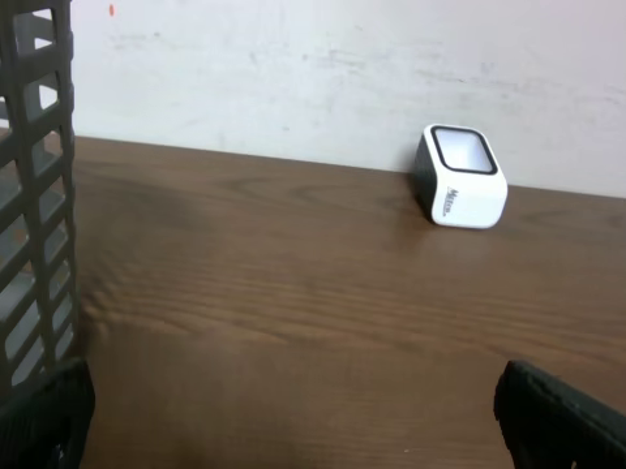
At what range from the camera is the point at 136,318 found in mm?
319

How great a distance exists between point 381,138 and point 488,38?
0.18m

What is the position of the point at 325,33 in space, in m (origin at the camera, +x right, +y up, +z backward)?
(0.015, 0.254, -0.533)

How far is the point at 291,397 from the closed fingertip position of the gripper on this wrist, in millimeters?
204

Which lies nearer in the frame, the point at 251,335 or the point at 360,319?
the point at 251,335

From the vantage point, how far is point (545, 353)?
1.179 feet

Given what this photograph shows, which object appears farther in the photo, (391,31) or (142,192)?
(391,31)

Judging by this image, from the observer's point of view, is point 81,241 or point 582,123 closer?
point 81,241

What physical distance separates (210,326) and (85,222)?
0.19 meters

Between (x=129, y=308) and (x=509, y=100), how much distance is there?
55.0cm

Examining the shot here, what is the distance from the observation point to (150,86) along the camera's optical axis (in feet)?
1.81

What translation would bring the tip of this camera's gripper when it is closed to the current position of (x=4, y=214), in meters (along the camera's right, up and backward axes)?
(-0.106, 0.041, -0.051)

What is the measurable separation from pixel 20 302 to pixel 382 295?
0.952 feet

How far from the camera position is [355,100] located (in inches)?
22.85

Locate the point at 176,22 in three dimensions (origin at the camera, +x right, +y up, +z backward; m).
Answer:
(-0.169, 0.263, -0.515)

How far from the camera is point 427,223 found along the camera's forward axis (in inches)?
20.38

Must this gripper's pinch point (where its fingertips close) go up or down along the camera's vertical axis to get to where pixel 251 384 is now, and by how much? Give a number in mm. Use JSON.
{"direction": "down", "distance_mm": 69}

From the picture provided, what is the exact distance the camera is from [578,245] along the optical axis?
53.1 centimetres

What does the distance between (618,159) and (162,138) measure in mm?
676

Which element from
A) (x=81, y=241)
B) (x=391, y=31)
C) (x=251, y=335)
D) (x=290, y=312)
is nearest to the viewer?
(x=251, y=335)

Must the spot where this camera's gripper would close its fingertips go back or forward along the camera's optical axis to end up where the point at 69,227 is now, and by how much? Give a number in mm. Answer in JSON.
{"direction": "forward", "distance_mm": 110}

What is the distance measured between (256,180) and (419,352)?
1.014 ft

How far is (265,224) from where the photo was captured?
18.22 inches

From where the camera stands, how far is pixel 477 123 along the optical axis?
0.61m

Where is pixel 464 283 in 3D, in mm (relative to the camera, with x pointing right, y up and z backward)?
(150, -49, -428)

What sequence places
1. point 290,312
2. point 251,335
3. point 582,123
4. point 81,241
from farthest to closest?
point 582,123 > point 81,241 > point 290,312 > point 251,335

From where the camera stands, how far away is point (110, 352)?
0.950ft
